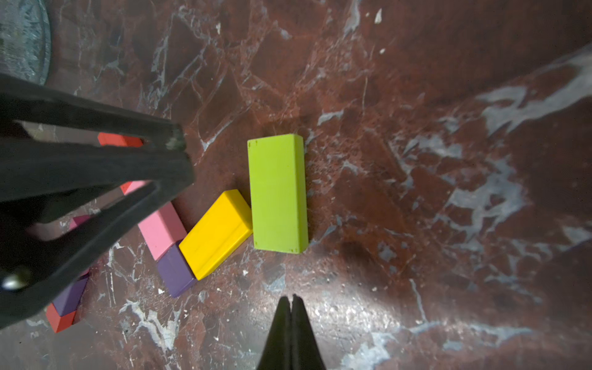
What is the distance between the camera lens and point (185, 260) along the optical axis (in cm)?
15.3

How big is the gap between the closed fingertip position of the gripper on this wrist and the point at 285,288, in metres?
0.04

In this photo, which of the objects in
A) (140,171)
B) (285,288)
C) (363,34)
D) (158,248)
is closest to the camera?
(140,171)

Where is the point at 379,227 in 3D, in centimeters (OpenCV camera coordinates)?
(4.7, 2.0, 10.9)

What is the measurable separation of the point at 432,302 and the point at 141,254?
9.04 inches

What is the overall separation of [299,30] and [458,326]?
164 millimetres

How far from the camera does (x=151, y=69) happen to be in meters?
0.17

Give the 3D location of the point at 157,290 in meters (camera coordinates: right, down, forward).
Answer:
(-0.120, 0.089, 0.189)

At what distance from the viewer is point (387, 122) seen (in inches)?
4.10

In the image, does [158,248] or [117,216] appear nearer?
[117,216]

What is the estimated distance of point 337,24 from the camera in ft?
0.36

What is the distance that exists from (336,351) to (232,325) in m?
0.08

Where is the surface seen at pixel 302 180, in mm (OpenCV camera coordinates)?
(7, -3, 116)

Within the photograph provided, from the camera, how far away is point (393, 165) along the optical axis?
105mm

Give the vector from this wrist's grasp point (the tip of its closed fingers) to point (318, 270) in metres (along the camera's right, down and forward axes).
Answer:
(0.017, -0.003, 0.030)

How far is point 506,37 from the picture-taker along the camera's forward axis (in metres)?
0.09

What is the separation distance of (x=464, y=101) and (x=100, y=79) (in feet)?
0.96

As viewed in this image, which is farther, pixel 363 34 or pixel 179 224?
pixel 179 224

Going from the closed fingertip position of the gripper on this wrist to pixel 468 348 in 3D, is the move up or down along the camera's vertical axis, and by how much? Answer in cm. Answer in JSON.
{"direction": "down", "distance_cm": 2.0}

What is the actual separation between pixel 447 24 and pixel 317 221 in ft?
0.35

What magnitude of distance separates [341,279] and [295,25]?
0.14 metres

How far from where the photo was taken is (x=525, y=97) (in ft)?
0.27

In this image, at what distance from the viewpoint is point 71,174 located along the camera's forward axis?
0.215ft

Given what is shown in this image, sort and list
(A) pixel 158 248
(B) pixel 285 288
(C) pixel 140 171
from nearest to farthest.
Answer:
(C) pixel 140 171 < (B) pixel 285 288 < (A) pixel 158 248

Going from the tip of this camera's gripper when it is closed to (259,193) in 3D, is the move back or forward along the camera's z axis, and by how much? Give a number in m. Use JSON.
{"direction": "forward", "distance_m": 0.026}

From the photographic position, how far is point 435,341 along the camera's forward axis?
0.335 feet

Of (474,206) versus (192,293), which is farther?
(192,293)
